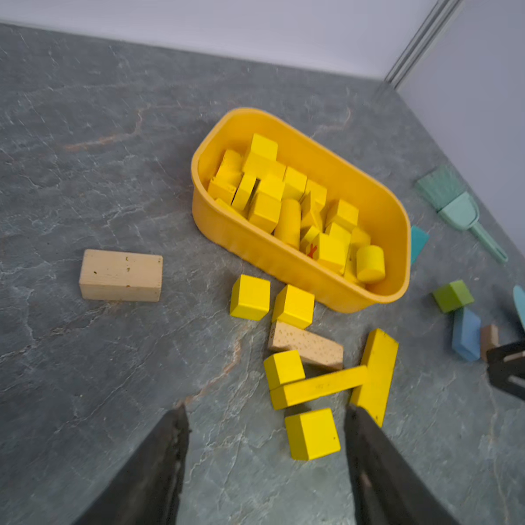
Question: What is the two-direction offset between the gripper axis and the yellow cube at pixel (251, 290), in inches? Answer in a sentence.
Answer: To center the yellow cube at pixel (251, 290) on the tool axis, the gripper moves 0.3 in left and 2.4 in down.

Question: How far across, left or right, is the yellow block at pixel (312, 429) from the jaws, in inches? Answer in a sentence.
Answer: The left-right offset of the yellow block at pixel (312, 429) with respect to the end effector is 1.7 in right.

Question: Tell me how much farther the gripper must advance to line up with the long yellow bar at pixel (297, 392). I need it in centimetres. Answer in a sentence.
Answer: The remaining forward travel before the fingers are even with the long yellow bar at pixel (297, 392) is 10.8 cm.

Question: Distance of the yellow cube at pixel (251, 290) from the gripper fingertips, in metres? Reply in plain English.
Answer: Straight-line range from the fingertips to the yellow cube at pixel (251, 290): 0.180 m.

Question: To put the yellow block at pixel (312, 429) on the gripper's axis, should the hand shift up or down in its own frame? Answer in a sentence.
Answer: To aim directly at the yellow block at pixel (312, 429), the end effector must shift, in its own frame, down.

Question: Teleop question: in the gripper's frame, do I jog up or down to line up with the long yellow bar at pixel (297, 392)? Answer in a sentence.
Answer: For pointing at the long yellow bar at pixel (297, 392), the required vertical shift in the tool frame is down.

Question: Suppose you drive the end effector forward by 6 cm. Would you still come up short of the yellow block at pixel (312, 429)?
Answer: yes

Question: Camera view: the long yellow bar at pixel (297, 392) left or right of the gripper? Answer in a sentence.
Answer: In the photo, the long yellow bar at pixel (297, 392) is found to the right of the gripper.

